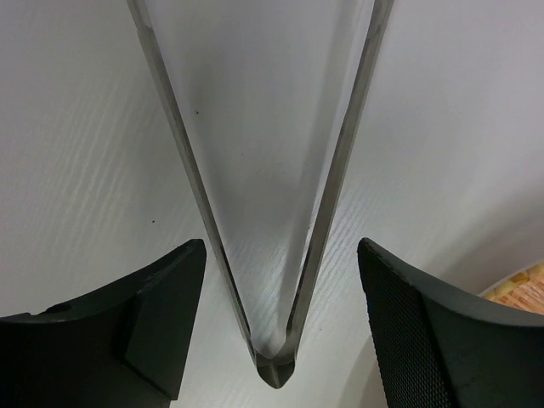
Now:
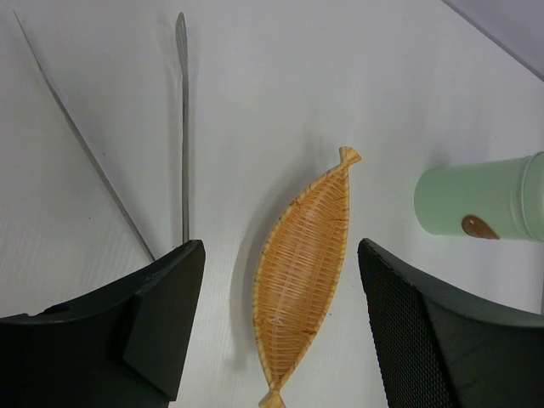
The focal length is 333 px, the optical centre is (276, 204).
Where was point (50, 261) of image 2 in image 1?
[83, 275]
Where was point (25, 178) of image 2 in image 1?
[63, 132]
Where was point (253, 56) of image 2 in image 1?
out of view
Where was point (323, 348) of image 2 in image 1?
out of view
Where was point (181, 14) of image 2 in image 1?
out of view
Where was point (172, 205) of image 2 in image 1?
[293, 224]
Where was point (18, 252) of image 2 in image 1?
[38, 252]
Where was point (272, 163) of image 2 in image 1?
[488, 182]
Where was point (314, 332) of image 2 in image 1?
out of view
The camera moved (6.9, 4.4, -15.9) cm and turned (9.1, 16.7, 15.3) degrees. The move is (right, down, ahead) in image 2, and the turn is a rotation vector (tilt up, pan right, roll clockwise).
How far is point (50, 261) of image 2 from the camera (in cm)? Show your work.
Match in image 1: (83, 275)
Lens distortion: small
With the camera's turn undone = (83, 275) rotated by (-9.1, -16.7, -15.3) degrees = (-53, 442)
Shift in y = 442 - 261 = 181 px
Pixels from centre = 442 - 204 = 238 px
Depth = (focal length * move down - pixels from centre * move ahead) / shift = (333 * 4.4 - 238 * (-15.9)) / 181 = (1465.2 - (-3784.2)) / 181 = 5249.4 / 181 = 29.0 cm
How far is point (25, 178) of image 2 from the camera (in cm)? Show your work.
Match in image 1: (63, 132)
Lens distortion: small
With the camera's turn undone = (63, 132) rotated by (-9.1, -16.7, -15.3) degrees = (-116, 263)
Shift in x = -116 - 25 = -141 px
Pixels from centre = -116 - 276 = -392 px
Depth = (focal length * move right - pixels from centre * move ahead) / shift = (333 * 6.9 - (-392) * (-15.9)) / (-141) = (2297.7 - 6232.8) / (-141) = -3935.1 / (-141) = 27.9 cm
